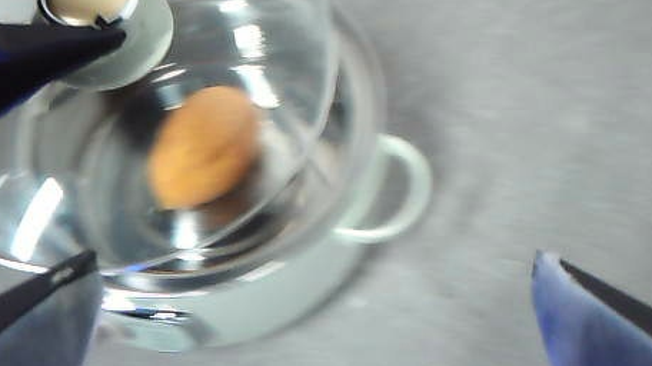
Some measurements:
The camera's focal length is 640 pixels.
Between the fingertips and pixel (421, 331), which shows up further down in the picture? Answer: In the picture, pixel (421, 331) appears further down.
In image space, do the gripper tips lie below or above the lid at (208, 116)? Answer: In the picture, the gripper tips are below the lid at (208, 116).
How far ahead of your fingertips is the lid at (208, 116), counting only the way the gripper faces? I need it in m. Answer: Looks like 0.287 m.
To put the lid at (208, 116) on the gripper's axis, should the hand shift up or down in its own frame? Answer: Shift down.
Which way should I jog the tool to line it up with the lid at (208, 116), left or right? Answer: Left.
